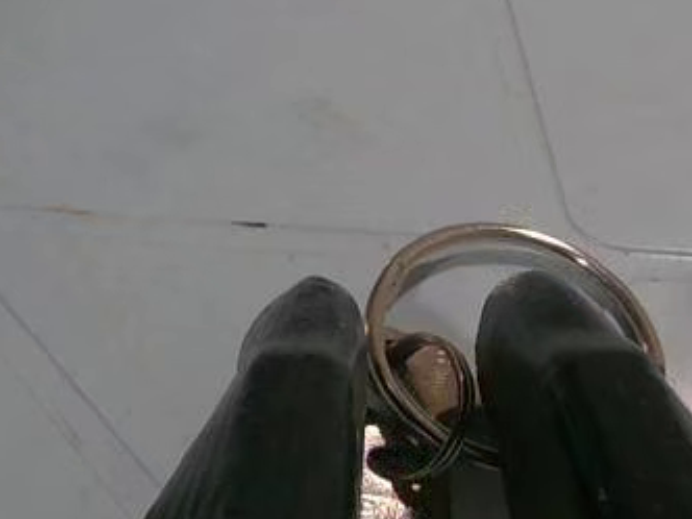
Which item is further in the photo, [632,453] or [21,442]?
[21,442]

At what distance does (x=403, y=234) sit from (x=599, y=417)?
0.063 metres

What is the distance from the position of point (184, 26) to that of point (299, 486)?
11.6cm

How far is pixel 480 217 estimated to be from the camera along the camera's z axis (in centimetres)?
12.9

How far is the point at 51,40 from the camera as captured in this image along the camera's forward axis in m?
0.158

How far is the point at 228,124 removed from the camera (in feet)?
0.470

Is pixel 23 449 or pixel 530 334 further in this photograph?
pixel 23 449

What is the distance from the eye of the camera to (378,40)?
156 mm

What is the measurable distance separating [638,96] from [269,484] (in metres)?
0.111

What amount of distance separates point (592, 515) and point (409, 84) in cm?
9.8

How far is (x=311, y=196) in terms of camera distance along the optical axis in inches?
5.23

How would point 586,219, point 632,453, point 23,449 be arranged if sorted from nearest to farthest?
point 632,453
point 23,449
point 586,219

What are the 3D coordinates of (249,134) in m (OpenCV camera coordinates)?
(-0.016, -0.021, 0.142)

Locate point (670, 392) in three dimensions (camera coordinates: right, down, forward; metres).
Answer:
(0.028, 0.011, 0.072)

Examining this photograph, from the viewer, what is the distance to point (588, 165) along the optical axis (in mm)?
137

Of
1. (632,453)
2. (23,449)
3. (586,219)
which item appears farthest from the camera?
(586,219)

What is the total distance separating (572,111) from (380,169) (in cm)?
3.6

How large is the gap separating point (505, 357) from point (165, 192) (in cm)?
6.8

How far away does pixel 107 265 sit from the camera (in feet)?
0.411

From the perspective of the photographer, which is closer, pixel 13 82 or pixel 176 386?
pixel 176 386

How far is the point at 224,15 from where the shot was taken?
161 millimetres

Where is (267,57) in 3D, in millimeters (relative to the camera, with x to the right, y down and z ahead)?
(-14, -37, 154)

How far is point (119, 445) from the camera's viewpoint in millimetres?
108
